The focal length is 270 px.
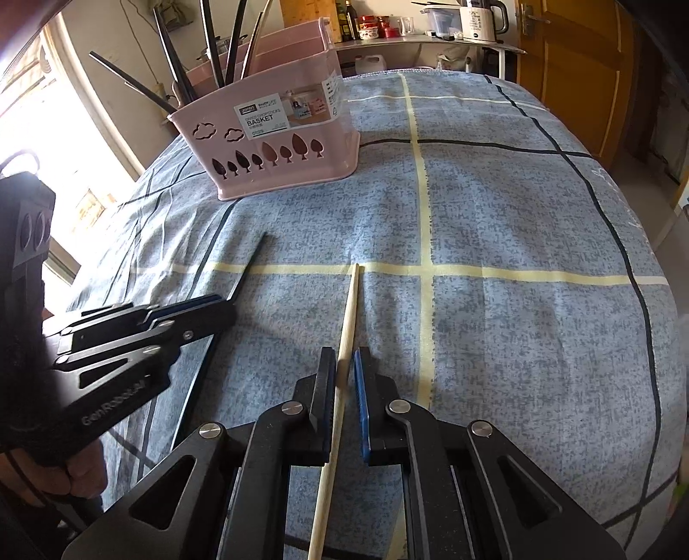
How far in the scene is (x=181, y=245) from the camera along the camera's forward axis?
0.214 meters

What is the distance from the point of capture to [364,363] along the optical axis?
4.06 inches

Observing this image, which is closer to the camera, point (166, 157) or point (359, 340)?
point (359, 340)

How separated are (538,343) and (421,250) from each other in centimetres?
8.7

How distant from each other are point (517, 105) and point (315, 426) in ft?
1.448

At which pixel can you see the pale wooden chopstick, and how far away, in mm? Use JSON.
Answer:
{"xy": [349, 315], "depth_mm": 140}

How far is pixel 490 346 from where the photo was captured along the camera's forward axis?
0.115m

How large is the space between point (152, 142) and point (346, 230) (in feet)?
5.114

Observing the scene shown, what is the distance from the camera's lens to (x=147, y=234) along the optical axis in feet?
0.822

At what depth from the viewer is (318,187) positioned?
208 mm

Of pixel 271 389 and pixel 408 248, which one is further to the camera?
pixel 408 248

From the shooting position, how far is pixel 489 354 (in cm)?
11.3

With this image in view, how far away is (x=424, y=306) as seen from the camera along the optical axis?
0.133m

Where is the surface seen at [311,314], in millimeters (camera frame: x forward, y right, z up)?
(148, -17, -14)

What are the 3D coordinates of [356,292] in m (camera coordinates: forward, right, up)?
(0.148, 0.008, -0.002)

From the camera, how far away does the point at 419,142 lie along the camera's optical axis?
217 millimetres

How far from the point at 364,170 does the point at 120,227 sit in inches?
15.04
